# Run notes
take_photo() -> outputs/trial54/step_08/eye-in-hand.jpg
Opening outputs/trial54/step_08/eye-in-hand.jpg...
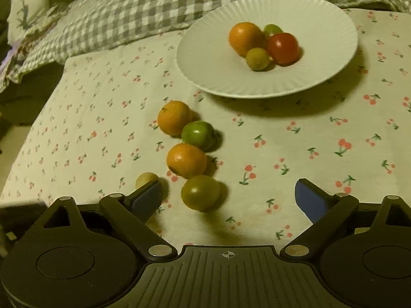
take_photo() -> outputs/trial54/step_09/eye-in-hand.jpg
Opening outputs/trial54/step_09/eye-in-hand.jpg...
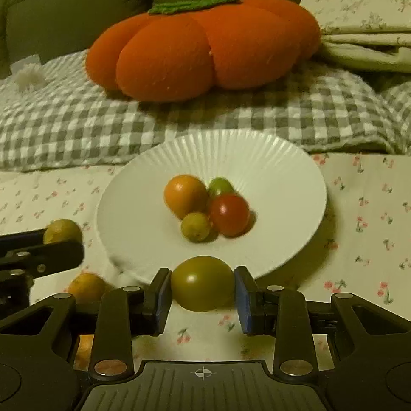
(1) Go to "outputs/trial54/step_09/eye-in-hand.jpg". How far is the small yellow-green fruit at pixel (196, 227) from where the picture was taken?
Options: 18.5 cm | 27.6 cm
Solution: 27.6 cm
